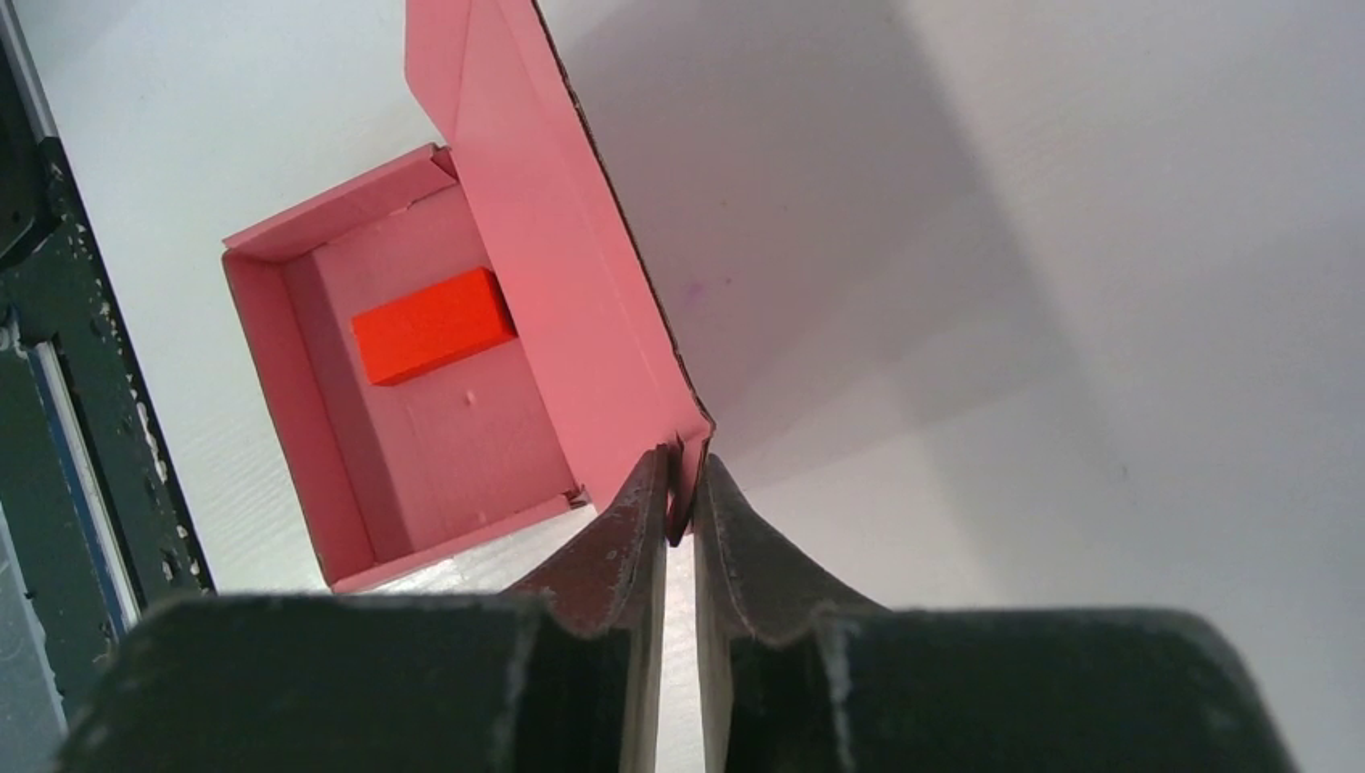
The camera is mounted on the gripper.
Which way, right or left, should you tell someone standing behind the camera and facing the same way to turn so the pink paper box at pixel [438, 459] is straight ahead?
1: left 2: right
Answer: 1: left
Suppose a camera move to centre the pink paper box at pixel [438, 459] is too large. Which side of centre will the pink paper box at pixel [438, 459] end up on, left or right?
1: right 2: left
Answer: 1: right
